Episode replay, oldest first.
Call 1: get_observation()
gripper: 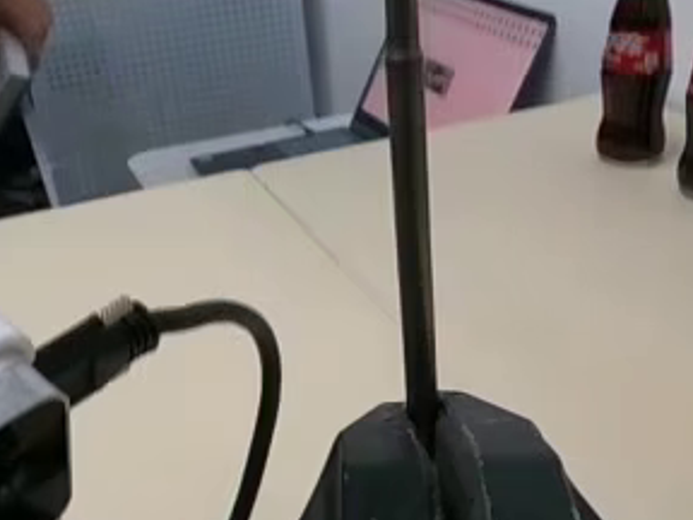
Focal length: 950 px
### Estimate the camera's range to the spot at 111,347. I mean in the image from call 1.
It's about 0.189 meters away.

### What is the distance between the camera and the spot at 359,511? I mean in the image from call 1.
I'd say 0.072 meters.

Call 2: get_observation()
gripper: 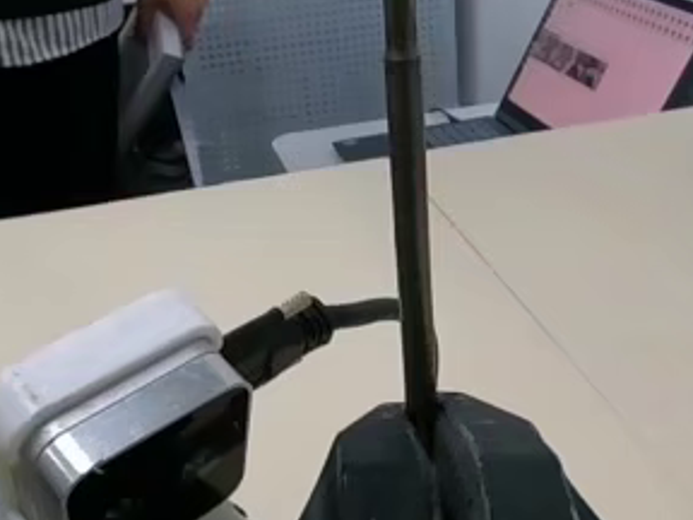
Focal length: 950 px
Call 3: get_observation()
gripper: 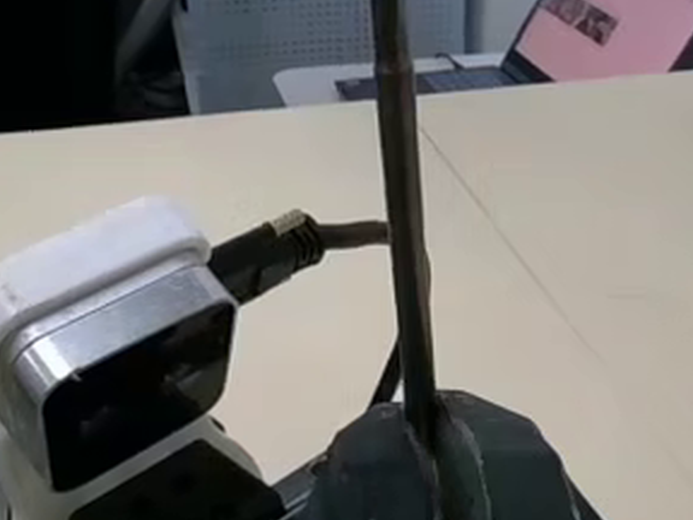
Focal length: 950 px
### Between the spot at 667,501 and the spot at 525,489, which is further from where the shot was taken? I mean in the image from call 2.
The spot at 667,501, by depth.

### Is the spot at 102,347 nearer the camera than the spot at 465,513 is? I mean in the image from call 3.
No.

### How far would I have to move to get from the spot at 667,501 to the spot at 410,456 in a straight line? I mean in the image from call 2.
Best guess: 0.378 meters.

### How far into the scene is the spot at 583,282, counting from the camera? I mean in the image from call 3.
The depth is 0.552 meters.

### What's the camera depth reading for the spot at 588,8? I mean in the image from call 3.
Looks like 1.162 meters.

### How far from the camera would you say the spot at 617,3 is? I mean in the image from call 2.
The depth is 1.119 meters.

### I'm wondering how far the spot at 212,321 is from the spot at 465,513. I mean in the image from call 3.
About 0.106 meters apart.

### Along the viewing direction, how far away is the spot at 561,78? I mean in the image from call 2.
I'd say 1.204 meters.

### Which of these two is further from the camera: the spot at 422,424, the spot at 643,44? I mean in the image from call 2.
The more distant is the spot at 643,44.

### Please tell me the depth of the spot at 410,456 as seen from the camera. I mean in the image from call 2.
Roughly 0.079 meters.

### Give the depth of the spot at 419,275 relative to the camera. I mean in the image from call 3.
Somewhere near 0.099 meters.

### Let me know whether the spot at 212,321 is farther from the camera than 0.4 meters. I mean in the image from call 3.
No.

